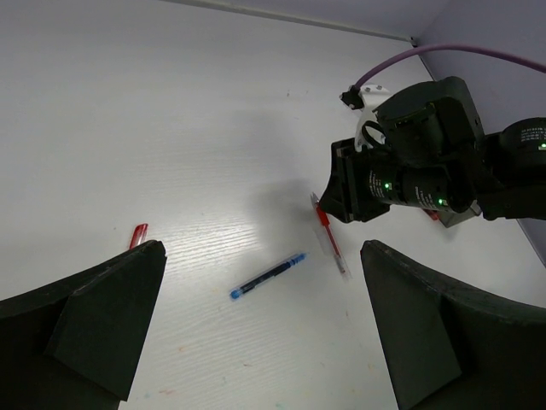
Query: From where this photo was taken, how far away is pixel [504, 146]?
Options: 1.57 metres | 0.50 metres | 0.28 metres | 0.89 metres
Result: 0.28 metres
Query: What's the range from the camera to pixel [442, 198]?
Options: 0.30 metres | 0.14 metres | 0.03 metres | 0.07 metres
Result: 0.30 metres
Query: please estimate depth for pixel [39, 217]
Options: 0.70 metres | 0.34 metres
Result: 0.34 metres
Query: What is the distance between pixel [132, 290] and pixel [241, 306], measured point to point?
Options: 0.28 metres | 0.52 metres | 1.76 metres | 0.95 metres
Result: 0.28 metres
Query: Of pixel [514, 138] and pixel [132, 290], which sits deeper in the scene?
Options: pixel [514, 138] | pixel [132, 290]
Result: pixel [514, 138]
Query: I'd like the distance from the camera to pixel [241, 306].
Options: 0.11 metres | 0.71 metres | 0.38 metres | 0.21 metres
Result: 0.38 metres
